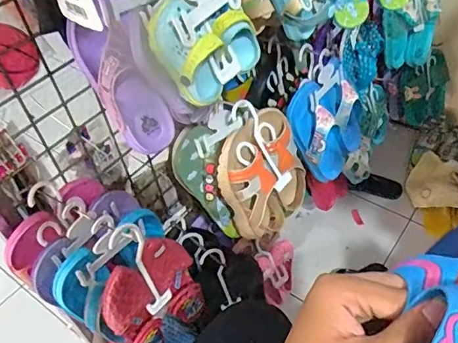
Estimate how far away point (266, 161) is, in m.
0.701
